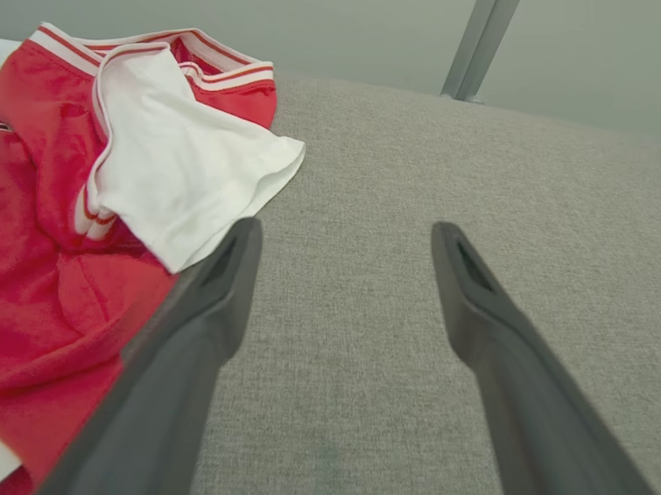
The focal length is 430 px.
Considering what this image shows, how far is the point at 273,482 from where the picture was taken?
0.154 meters

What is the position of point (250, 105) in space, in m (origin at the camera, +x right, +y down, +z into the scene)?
(-0.058, -0.102, 0.297)

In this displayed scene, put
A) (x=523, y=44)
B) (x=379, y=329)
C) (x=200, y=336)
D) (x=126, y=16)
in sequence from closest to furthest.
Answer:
(x=200, y=336) → (x=379, y=329) → (x=126, y=16) → (x=523, y=44)

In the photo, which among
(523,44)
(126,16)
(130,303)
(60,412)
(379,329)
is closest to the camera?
(60,412)

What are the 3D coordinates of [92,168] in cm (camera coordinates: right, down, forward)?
(-10.0, -3.3, 17.4)

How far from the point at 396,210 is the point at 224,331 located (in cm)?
19.0

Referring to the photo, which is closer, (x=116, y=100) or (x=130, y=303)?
(x=130, y=303)

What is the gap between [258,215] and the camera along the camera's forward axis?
22.9 centimetres

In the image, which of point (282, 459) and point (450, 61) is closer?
point (282, 459)

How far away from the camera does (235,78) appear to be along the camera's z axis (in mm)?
312

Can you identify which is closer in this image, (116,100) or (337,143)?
(116,100)

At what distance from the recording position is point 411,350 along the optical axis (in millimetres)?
195

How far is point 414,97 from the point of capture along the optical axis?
39.6 cm

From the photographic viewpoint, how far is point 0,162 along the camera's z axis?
0.164m

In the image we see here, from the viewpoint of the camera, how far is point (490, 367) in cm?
7.2

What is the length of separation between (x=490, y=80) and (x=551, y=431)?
0.738 meters

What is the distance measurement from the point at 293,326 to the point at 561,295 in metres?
0.148

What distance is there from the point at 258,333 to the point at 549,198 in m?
0.225

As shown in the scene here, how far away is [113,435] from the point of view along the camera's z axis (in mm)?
55

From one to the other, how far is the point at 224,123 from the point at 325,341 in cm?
13.7

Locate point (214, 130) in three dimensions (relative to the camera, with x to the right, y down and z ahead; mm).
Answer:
(-67, -67, 240)

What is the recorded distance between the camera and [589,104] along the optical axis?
0.719 m

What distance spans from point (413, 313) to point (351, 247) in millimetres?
47
